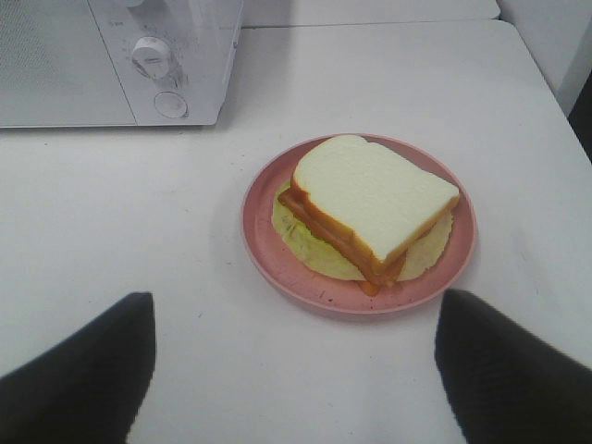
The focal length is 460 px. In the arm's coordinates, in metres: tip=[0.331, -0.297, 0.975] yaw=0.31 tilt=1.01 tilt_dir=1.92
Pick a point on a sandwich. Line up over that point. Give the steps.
Sandwich: pixel (370, 198)
Where the gripper would land: below the image
Gap right in the image ≈ 0.059 m
Gap up in the image ≈ 0.196 m
Image right, in the arm's axes = (cos(yaw), sin(yaw)) = (cos(0.31), sin(0.31)) = (0.952, 0.305)
Image up, in the arm's axes = (-sin(yaw), cos(yaw)) = (-0.305, 0.952)
Move = gap right × image right + gap up × image up = 0.059 × (0.952, 0.305) + 0.196 × (-0.305, 0.952) = (-0.004, 0.205) m
Target = tip + move = (0.331, -0.297) + (-0.004, 0.205) = (0.327, -0.092) m
Length of the move = √((-0.004)² + 0.205²) = 0.205 m
Lined up to begin with (within 0.02 m)? 0.205 ≥ 0.02, so no
